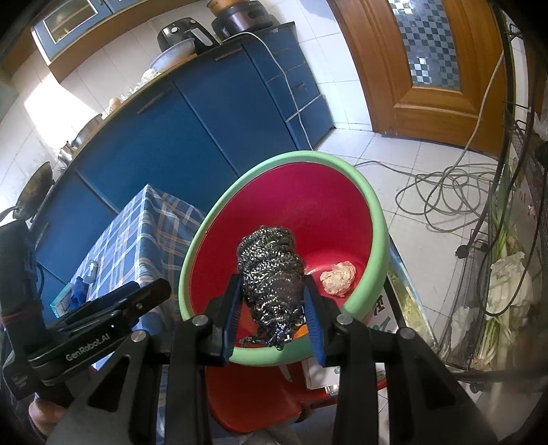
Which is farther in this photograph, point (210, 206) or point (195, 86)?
point (210, 206)

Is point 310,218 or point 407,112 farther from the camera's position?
point 407,112

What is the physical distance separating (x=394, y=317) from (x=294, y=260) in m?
0.311

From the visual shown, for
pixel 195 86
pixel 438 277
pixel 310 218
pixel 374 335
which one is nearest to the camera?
pixel 374 335

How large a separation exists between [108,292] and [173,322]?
0.504 feet

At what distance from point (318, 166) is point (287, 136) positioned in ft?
2.927

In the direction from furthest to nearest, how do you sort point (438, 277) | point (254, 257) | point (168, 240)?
point (438, 277) → point (168, 240) → point (254, 257)

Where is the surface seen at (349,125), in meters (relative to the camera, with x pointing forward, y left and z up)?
(1.185, -0.504, 0.657)

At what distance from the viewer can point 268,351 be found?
0.447 feet

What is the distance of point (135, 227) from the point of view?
34.3cm

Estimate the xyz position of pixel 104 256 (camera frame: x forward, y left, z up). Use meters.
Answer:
(0.360, 0.377, -0.068)

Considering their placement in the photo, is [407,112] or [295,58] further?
[295,58]

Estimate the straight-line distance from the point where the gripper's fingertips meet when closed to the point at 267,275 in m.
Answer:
0.023

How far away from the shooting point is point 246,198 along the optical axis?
31.2 centimetres

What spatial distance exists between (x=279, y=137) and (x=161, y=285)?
3.292 ft

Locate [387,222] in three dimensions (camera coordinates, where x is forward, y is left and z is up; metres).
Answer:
(0.727, -0.448, 0.016)

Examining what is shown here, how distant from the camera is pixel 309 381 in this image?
0.299 meters

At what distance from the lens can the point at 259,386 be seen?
23.4cm

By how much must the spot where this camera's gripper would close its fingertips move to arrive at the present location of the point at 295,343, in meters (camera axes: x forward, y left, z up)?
(0.004, -0.016, -0.047)

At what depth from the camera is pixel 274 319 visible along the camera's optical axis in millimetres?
98

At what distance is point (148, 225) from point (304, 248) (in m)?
0.300

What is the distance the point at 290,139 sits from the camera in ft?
3.490

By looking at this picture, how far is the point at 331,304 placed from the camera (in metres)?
0.087

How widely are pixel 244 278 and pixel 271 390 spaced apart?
0.246m

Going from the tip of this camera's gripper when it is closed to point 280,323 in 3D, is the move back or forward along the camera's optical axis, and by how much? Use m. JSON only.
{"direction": "back", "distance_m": 0.032}

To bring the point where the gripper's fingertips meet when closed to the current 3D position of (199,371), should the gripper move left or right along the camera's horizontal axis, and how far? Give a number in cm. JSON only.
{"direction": "left", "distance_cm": 2.3}

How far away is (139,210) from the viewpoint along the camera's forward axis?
390mm
